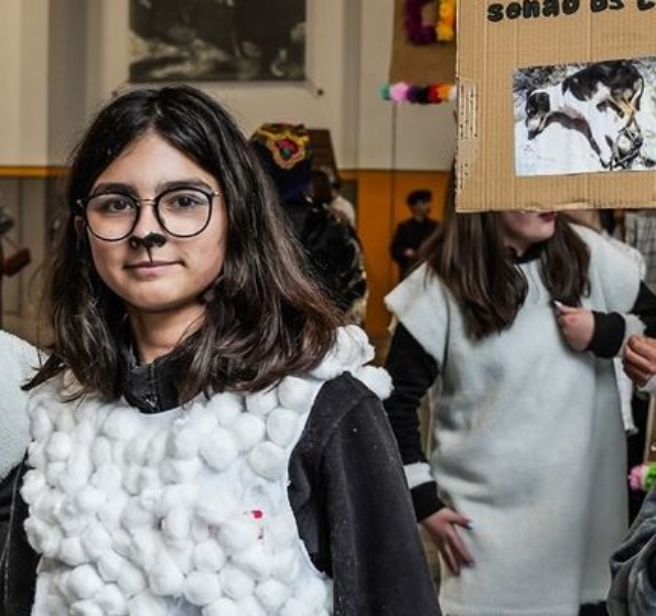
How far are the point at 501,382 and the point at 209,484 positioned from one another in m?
1.75

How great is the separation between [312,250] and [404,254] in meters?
7.28

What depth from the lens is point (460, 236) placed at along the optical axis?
3122 mm

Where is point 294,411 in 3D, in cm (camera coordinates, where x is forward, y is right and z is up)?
(146, -3, -10)

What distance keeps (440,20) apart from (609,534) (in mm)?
7138

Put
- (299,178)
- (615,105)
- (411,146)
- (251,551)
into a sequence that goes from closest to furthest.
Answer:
(251,551)
(615,105)
(299,178)
(411,146)

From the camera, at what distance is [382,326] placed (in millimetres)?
12047

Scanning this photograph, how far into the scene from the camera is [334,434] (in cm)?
146

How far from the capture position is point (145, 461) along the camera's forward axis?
1487mm

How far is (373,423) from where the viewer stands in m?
1.48

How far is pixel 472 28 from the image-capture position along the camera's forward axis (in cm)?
174

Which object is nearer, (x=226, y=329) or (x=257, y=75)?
(x=226, y=329)

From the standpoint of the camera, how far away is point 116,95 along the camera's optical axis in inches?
61.6

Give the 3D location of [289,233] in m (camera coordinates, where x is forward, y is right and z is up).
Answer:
(1.58, -0.04, 0.07)

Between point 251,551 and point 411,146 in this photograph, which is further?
point 411,146

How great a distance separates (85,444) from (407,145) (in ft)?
35.1

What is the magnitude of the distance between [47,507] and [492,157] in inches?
23.9

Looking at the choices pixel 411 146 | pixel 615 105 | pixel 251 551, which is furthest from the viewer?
pixel 411 146

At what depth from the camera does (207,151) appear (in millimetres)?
1527

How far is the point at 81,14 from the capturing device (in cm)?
1400

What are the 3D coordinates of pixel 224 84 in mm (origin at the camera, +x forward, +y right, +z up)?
(13144, -845, 1828)

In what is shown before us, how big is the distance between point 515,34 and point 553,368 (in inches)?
59.3

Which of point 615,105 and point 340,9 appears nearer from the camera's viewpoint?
point 615,105
